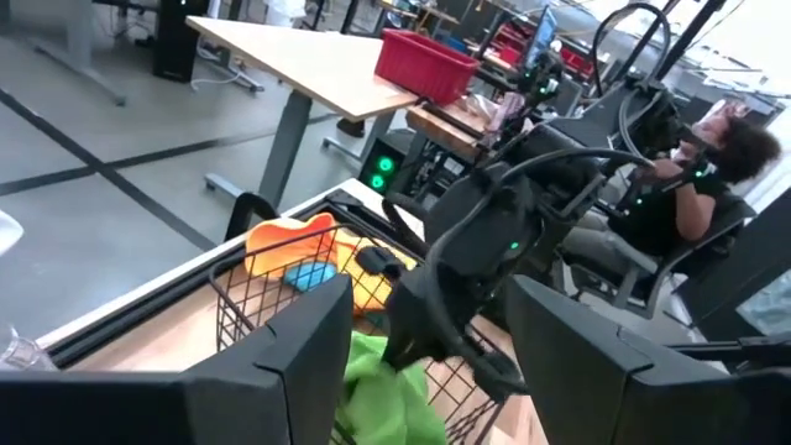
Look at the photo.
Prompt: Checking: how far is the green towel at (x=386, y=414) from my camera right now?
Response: The camera is 0.367 m from the green towel at (x=386, y=414).

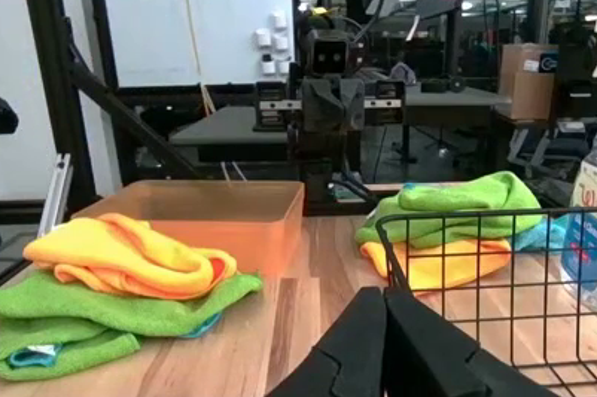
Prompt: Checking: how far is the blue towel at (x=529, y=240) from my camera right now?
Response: The camera is 0.597 m from the blue towel at (x=529, y=240).

